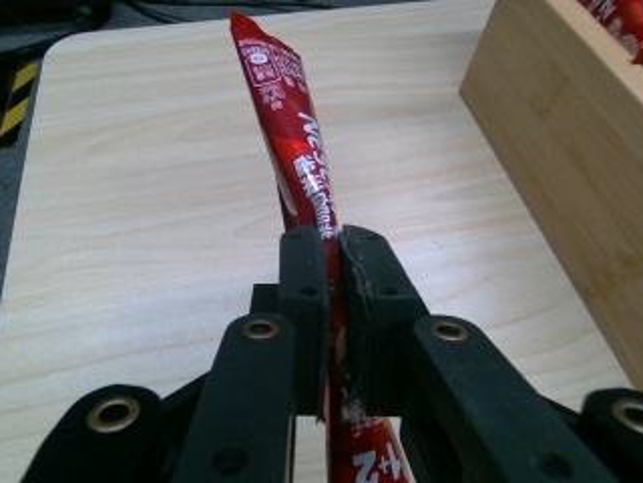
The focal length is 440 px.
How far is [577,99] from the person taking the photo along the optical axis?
183 millimetres

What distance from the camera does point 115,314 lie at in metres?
0.176

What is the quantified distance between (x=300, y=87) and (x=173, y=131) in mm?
142

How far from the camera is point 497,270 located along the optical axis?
20.2 cm

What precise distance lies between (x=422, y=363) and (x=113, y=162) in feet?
0.674

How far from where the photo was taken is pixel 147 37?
28.1 centimetres

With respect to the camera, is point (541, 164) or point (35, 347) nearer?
point (35, 347)

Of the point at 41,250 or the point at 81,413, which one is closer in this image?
the point at 81,413

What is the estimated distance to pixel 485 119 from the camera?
247 mm

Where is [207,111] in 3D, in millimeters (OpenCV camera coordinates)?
(-65, -75, 246)

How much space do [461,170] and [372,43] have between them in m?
0.117

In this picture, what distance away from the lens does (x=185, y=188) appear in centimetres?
21.5

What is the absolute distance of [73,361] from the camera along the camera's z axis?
16.4cm

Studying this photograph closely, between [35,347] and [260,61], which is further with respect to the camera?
[35,347]

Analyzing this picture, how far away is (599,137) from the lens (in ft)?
0.576

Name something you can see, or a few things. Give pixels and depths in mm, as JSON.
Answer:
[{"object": "red sachet", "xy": [300, 151], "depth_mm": 101}, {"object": "wooden tea box", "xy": [599, 192], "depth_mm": 179}]

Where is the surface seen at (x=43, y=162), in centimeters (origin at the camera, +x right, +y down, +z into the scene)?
(-14.6, -4.2, 21.7)
